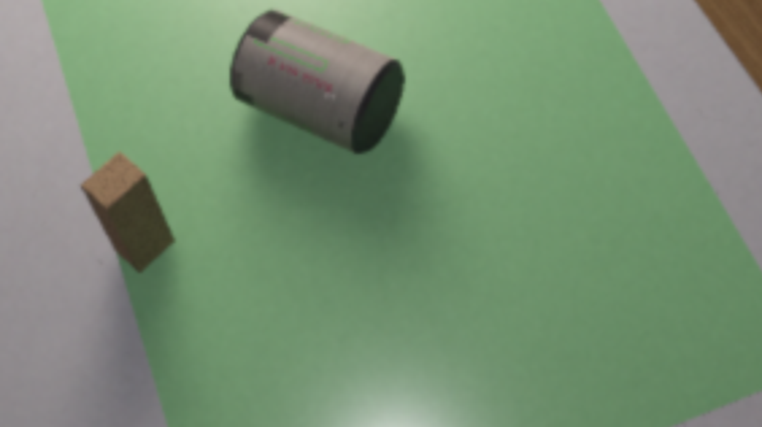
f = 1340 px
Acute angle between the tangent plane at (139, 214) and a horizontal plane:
90 deg
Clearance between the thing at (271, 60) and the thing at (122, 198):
4 in
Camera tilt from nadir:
28 deg
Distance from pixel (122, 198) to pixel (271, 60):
6 in
